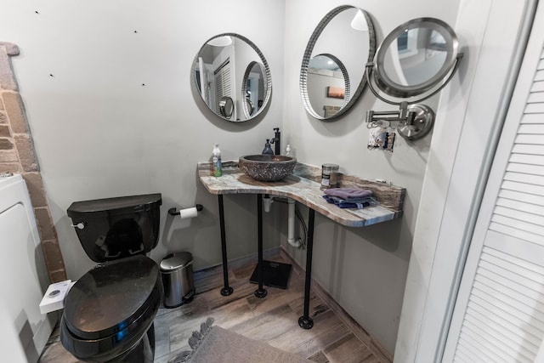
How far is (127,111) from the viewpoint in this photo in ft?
4.23

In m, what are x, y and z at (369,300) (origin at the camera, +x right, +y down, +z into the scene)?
(0.54, 0.66, 1.17)

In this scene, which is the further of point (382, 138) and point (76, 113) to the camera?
point (76, 113)

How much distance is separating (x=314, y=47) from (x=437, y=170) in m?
1.04

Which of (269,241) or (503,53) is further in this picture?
(269,241)

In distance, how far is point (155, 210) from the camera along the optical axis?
50.0 inches

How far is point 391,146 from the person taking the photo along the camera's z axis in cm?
94

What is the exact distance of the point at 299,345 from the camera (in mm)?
1202

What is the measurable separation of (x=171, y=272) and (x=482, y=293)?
156 cm

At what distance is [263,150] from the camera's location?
1.67 meters

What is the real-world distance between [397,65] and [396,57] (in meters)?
0.03

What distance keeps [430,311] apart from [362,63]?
1.14 metres

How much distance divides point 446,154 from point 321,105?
769 millimetres

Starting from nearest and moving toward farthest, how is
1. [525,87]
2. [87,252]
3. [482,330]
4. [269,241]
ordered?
[525,87] < [482,330] < [87,252] < [269,241]

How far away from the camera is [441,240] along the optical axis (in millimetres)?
785

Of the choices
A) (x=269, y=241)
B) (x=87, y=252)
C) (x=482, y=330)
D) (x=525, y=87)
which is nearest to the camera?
(x=525, y=87)

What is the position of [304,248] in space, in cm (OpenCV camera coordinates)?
(27, 55, 170)

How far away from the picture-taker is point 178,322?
4.39ft

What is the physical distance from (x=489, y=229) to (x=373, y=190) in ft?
1.38

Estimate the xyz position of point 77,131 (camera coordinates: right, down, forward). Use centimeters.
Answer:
(-112, -29, 121)

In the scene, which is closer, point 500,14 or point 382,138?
point 500,14

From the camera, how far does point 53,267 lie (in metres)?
1.29

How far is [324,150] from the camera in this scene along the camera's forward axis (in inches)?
53.2
